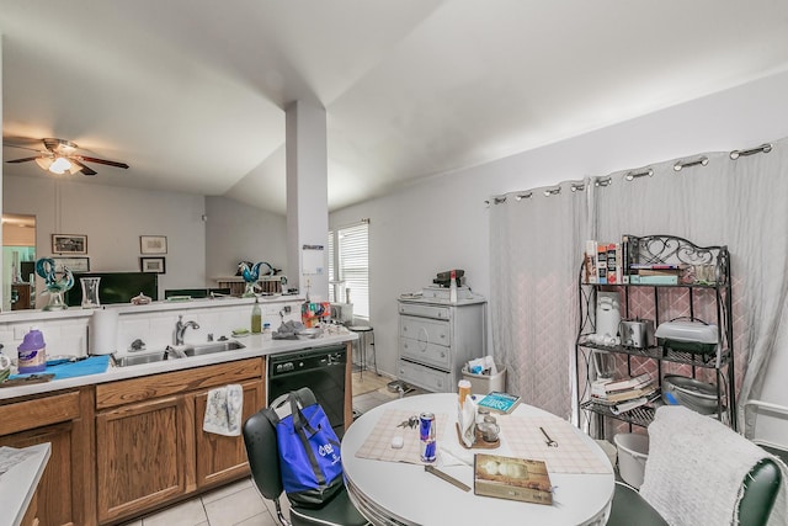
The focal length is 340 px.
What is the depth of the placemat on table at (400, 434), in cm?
141.5
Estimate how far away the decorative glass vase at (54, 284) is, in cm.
210.9
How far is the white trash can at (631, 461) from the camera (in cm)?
212.3
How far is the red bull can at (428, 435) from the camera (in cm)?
132.3
